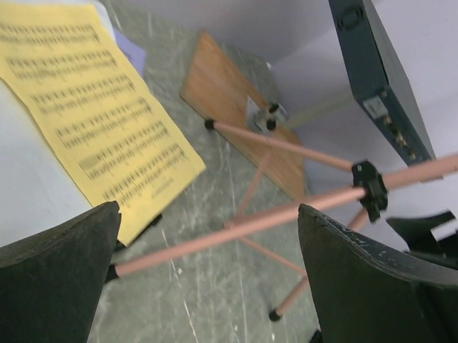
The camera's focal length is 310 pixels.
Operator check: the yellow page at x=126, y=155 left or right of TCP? Left
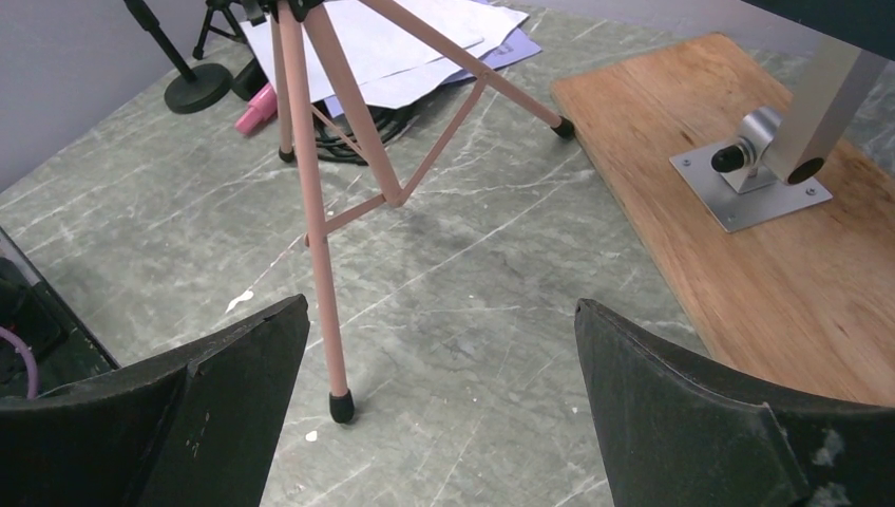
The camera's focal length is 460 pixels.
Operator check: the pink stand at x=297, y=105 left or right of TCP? Left
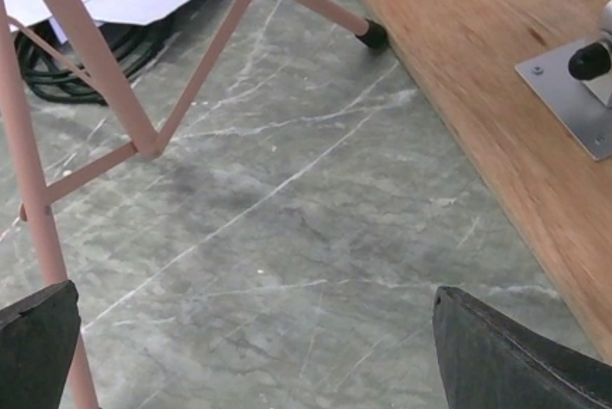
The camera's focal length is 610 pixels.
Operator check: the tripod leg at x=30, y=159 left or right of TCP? Left
